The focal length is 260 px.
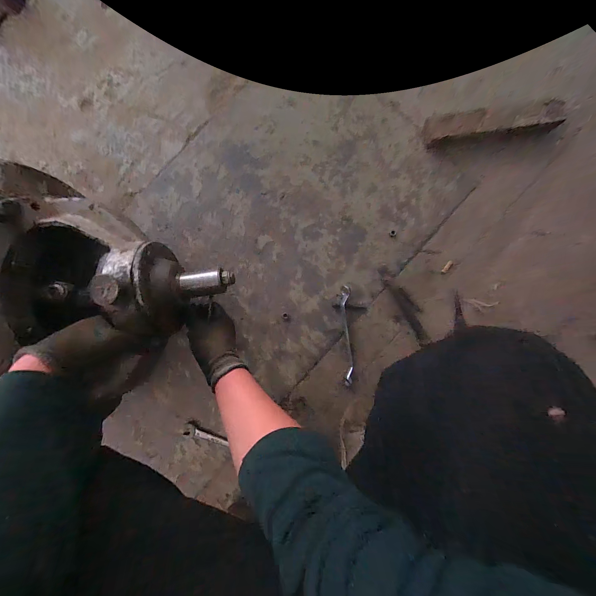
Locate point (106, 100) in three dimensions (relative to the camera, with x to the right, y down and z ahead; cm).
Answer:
(-52.9, -54.4, 71.5)

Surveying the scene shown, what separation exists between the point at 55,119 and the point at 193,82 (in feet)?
1.288

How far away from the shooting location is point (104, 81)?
0.718m

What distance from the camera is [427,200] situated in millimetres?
686

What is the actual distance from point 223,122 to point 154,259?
50.9 centimetres

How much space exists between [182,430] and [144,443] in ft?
0.297

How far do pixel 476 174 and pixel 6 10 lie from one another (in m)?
1.366

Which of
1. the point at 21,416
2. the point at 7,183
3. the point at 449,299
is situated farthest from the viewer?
the point at 449,299

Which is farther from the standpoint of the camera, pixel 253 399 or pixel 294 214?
pixel 294 214

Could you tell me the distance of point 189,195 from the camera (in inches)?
27.20

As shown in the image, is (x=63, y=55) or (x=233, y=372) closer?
(x=233, y=372)

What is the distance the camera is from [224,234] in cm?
68.6

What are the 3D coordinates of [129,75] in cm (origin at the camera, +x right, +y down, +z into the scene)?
(-46.7, -61.7, 71.9)

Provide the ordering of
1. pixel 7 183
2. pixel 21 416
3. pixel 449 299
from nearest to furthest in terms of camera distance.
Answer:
pixel 21 416 < pixel 7 183 < pixel 449 299

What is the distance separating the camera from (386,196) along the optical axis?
688mm

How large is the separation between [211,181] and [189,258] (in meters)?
0.215

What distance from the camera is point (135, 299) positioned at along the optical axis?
366 mm

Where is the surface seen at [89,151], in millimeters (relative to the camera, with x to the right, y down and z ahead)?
(-565, -397, 702)

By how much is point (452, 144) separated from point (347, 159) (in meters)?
0.275

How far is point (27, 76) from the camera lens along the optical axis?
2.381ft

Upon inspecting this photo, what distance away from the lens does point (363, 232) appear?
2.242 feet

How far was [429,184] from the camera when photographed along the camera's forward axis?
696 mm
